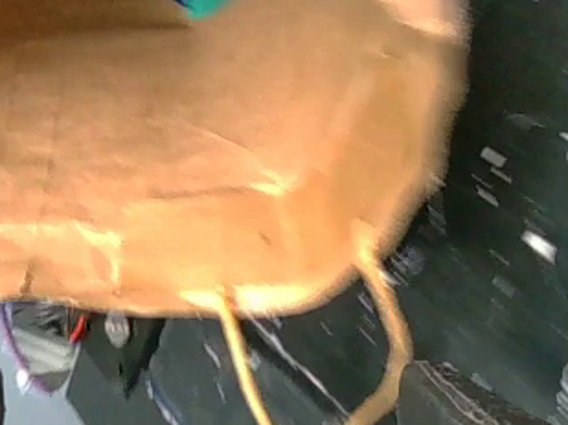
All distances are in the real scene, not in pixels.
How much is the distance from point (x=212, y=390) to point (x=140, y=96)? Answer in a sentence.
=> It's about 5.5 inches.
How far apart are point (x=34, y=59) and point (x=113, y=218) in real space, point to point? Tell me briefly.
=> About 4.0 inches, straight-line.
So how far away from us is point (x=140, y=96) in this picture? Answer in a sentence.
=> I'd say 12.7 inches.
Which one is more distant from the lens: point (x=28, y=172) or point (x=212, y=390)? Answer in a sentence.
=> Point (x=212, y=390) sits farther back.
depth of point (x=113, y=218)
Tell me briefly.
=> 11.1 inches, roughly.
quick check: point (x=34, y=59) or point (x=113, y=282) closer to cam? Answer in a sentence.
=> Pretty sure it's point (x=113, y=282).
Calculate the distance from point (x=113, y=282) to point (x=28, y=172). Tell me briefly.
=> ~2.7 inches
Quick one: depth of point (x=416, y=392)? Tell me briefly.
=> Roughly 5.4 inches.
